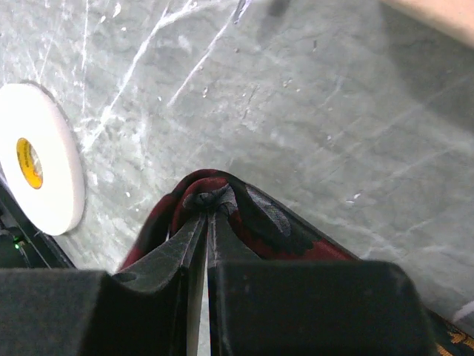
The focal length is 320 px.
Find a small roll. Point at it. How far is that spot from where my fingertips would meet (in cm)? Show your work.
Where the fingertips would meet: pixel (208, 217), depth ~ 14.9 cm
Small roll: pixel (31, 127), depth ~ 23.3 cm
Ahead = object depth - fingertip depth = 23.3 - 14.9 = 8.4 cm
Right of the fingertips ~ -13.3 cm
Down from the fingertips ~ -5.4 cm
Distance = sqrt(ahead**2 + right**2 + down**2) = sqrt(8.4**2 + (-13.3)**2 + (-5.4)**2) = 16.6 cm
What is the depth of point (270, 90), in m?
0.124
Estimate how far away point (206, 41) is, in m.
0.135
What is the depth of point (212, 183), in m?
0.140
